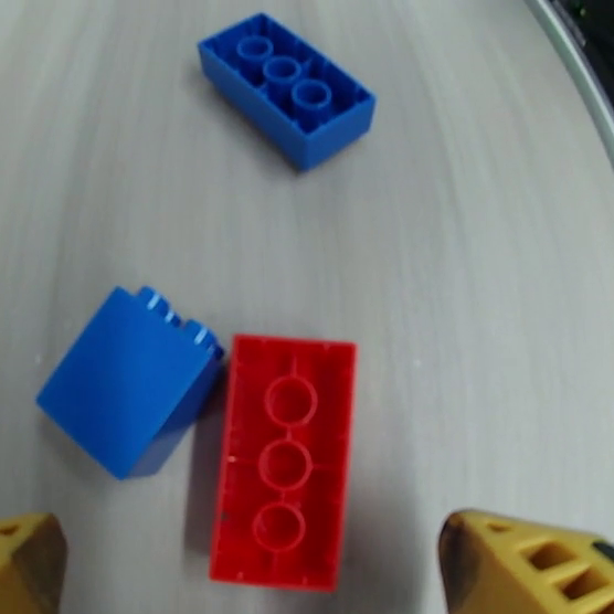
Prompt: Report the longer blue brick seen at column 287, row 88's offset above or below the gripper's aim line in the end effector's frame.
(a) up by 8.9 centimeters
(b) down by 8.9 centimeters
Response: a

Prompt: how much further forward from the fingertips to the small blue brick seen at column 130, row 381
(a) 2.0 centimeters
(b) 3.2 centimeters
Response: b

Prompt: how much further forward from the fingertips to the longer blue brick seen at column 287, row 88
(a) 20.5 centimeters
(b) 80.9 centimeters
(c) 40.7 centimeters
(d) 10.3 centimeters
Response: d

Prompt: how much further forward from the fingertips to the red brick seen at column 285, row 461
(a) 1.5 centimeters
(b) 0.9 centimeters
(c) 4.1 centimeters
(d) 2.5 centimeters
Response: d

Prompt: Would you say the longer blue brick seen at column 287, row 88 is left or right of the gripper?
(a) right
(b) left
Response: a

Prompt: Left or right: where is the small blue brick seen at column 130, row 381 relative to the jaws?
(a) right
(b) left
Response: b

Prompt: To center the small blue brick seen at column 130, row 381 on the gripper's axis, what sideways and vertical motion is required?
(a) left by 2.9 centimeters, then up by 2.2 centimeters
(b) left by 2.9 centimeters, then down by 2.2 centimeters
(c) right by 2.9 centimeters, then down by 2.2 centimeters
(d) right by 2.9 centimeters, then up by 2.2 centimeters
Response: a

